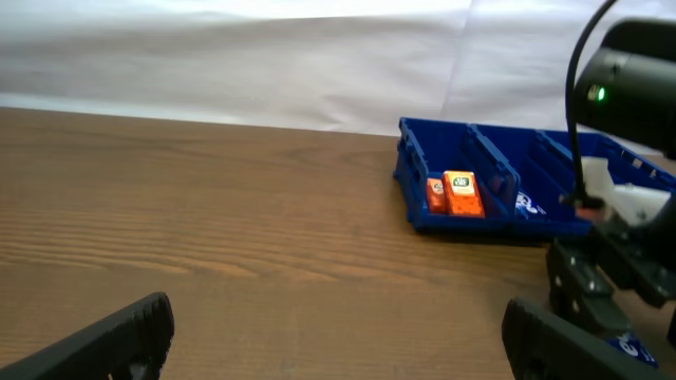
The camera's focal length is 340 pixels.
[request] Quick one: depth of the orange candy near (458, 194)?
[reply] 386 mm.
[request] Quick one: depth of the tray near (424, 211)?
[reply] 358 mm.
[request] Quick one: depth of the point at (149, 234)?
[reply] 348 mm.
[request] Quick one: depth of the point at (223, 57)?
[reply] 539 mm.
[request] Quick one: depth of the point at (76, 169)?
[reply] 436 mm.
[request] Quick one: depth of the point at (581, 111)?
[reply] 214 mm.
